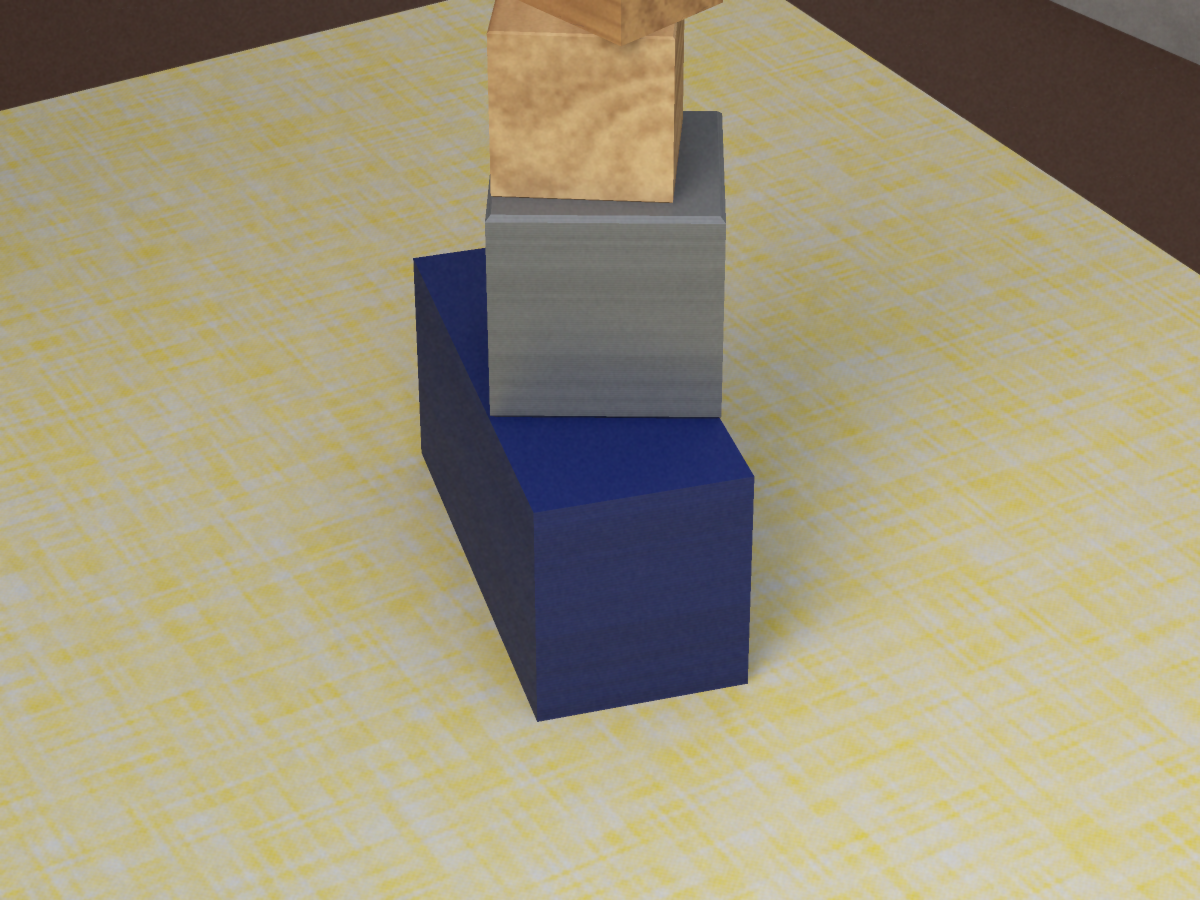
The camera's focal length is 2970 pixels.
how far is the cube at pixel column 581, row 109 from the block at pixel column 584, row 523 in real life Roughly 3.2 inches.
Of the block at pixel column 584, row 523 and the spot at column 448, row 103, which one is farther from the camera? The spot at column 448, row 103.
distance the spot at column 721, row 336 and the spot at column 448, row 103 Roughly 10.6 inches.
Tell me how far into the scene the cube at pixel column 581, row 109 sits, measured from the camera. Roughly 23.1 inches.
between the spot at column 71, row 666 and the spot at column 1155, row 173 which is further from camera The spot at column 1155, row 173.
does the camera sit more than 15 inches from the spot at column 371, row 543
(Y/N) Y.
